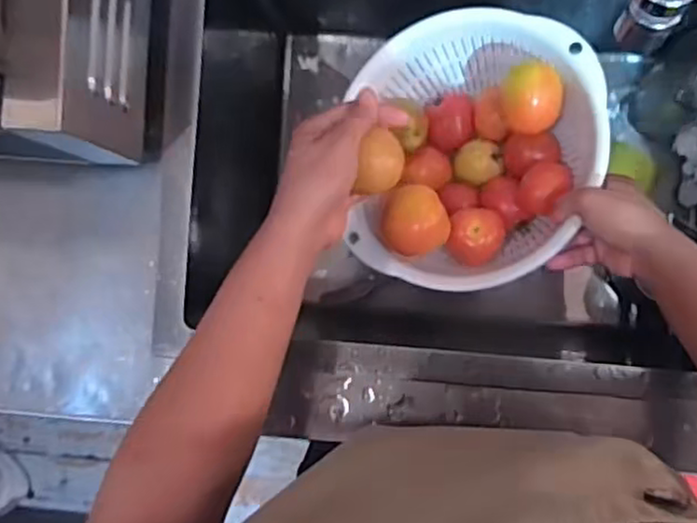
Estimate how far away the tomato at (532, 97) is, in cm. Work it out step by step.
Endpoints: (532, 59), (532, 135)
Real size ≈ 6.3 cm
Size in the image = 135 − 59 = 76 px
Focal length ≈ 700 px
Distance = focal length × real size / size in the image = 700 × 6.3 / 76 = 58.0 cm
